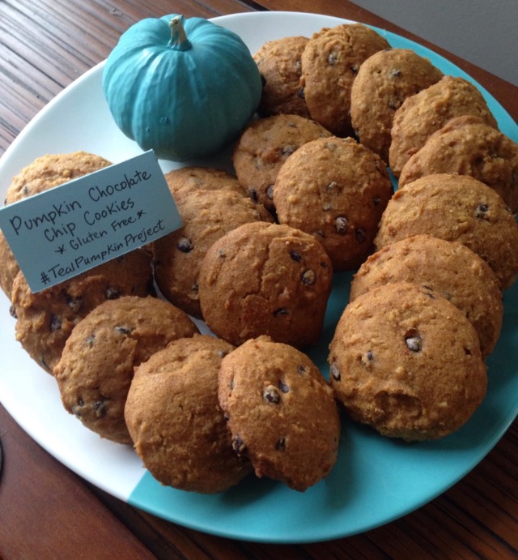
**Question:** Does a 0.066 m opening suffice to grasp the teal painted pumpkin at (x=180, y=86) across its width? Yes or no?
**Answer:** No

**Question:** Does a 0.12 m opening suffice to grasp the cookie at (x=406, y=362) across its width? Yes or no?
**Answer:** Yes

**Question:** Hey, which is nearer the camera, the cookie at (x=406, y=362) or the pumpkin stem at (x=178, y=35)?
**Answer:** The cookie

